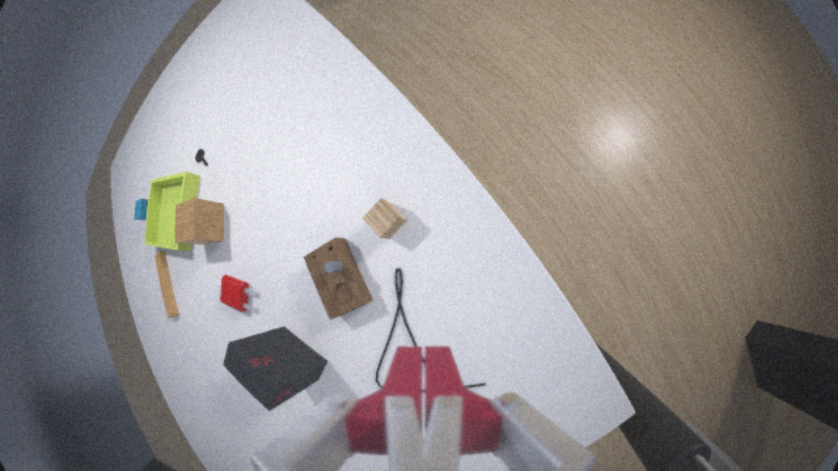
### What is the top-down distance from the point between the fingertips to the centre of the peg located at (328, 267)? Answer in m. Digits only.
0.137

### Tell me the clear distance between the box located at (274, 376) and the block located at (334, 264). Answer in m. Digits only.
0.060

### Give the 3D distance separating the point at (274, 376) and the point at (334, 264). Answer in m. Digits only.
0.132

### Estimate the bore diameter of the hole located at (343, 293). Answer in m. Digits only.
0.024

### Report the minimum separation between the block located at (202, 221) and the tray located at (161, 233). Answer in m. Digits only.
0.027

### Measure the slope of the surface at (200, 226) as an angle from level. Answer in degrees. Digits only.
89

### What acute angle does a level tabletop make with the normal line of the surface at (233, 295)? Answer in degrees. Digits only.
88

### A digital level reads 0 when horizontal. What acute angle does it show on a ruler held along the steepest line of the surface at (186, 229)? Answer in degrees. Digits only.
1

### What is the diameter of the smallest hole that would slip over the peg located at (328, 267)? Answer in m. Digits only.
0.011

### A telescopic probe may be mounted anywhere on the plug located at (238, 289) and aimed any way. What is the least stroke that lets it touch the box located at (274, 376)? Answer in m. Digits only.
0.053

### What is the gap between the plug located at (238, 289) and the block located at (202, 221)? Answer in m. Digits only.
0.053

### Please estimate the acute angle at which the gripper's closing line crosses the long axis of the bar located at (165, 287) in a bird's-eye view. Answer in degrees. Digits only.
65

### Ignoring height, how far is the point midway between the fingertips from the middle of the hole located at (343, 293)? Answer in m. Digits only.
0.129

